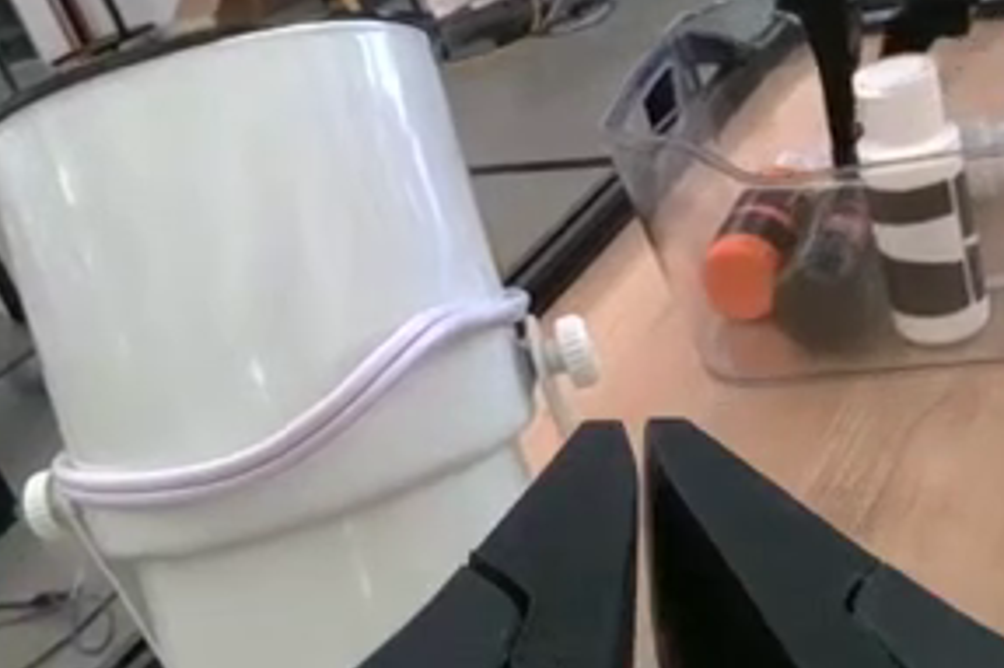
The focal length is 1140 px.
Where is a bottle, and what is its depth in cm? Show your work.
Pixel: (911, 141)
Endpoints: (893, 57), (949, 345)
Size in pixels = sqrt((949 - 893)^2 + (345 - 57)^2) = 293 px
Physical size: about 9.9 cm
Depth = focal length * physical size / size in pixels = 1140 * 9.9 / 293 = 38.5 cm
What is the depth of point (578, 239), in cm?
56.1
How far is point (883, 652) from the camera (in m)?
0.06
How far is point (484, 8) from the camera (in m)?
4.66
